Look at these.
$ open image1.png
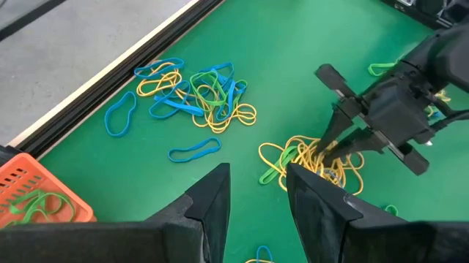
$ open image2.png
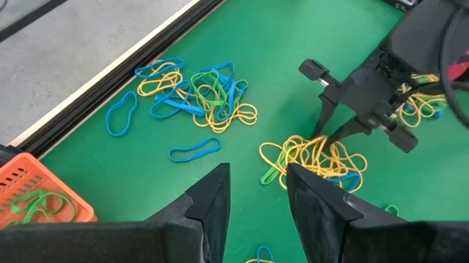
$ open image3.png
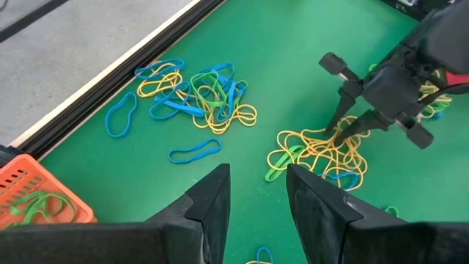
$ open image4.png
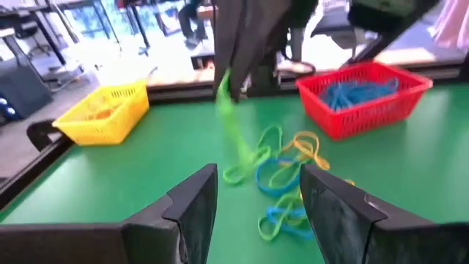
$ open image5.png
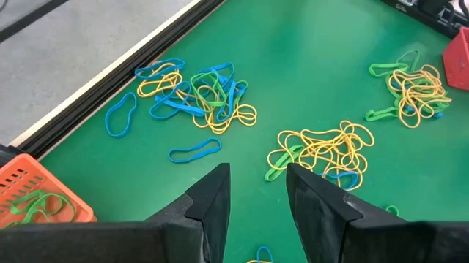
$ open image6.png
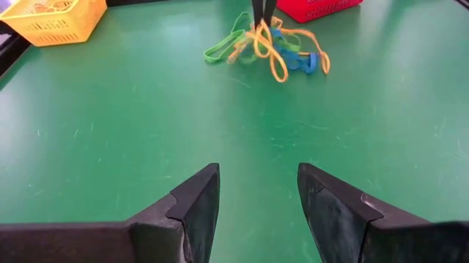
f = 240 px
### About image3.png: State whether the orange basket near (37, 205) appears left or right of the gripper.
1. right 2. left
2.

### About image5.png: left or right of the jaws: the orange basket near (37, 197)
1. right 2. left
2.

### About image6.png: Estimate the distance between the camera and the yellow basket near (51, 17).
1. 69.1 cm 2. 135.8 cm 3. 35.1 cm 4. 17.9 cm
3.

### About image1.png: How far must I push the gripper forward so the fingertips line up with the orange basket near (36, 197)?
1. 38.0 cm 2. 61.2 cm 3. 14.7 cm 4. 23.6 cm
3.

